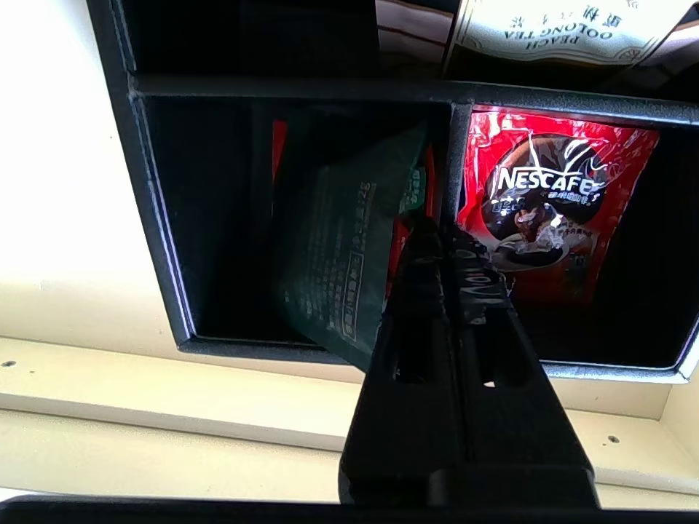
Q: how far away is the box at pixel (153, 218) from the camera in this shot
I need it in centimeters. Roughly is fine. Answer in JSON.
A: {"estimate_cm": 16}
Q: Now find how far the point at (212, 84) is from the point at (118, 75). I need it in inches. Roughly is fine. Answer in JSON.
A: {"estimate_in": 1}
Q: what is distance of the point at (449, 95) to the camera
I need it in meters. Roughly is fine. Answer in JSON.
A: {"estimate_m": 0.13}
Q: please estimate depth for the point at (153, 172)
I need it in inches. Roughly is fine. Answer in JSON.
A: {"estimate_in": 6}
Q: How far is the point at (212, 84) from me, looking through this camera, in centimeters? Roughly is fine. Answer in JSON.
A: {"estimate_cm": 14}
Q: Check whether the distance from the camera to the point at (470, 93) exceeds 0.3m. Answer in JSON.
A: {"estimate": false}
